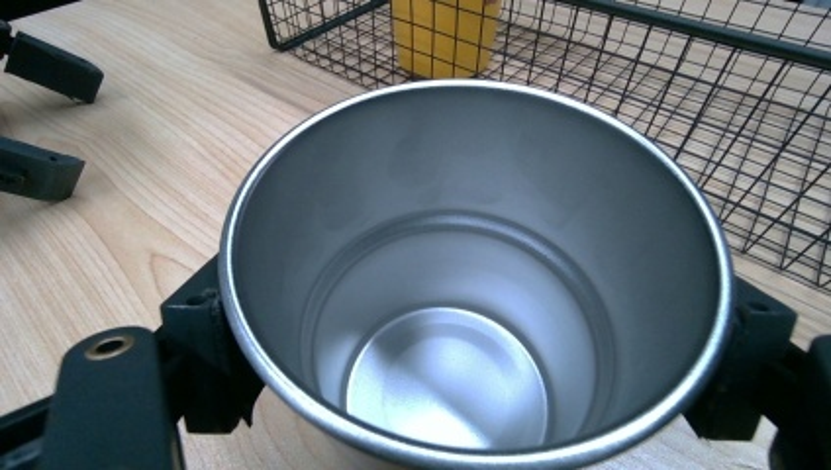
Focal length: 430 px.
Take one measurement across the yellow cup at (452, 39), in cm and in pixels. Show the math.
Actual size ≈ 5.8 cm
Edges: (394, 39), (492, 39)
Apparent size = 492 - 394 = 98 px
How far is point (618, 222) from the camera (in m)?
0.083
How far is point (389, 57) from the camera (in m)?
0.287
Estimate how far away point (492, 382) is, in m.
0.106
